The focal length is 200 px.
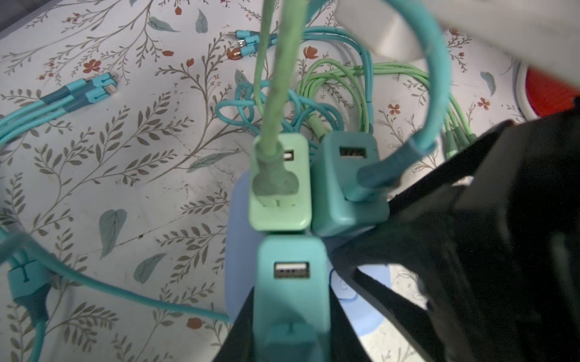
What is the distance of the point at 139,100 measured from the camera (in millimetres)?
177

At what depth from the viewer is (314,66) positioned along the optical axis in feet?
0.643

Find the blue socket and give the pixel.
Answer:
(239, 225)

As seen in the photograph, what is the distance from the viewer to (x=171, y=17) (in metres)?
0.206

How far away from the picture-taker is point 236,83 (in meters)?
0.189

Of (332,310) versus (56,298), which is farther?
(56,298)

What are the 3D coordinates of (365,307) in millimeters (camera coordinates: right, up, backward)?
(40, -63, -108)

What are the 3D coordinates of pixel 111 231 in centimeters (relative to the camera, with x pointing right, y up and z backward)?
(-12.9, -3.4, -14.6)

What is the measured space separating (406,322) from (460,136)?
0.172 metres

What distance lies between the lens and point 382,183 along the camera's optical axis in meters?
0.068

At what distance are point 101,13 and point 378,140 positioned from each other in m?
0.294

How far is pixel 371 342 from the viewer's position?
0.448 ft

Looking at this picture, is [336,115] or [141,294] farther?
[336,115]

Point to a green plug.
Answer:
(279, 188)

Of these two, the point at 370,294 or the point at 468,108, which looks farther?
the point at 468,108

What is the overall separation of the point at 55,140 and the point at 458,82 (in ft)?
1.197

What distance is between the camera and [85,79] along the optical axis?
0.180 m

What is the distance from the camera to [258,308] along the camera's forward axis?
0.067m

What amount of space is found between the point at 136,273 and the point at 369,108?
220 millimetres

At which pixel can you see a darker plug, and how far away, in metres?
[345,188], 0.080 metres
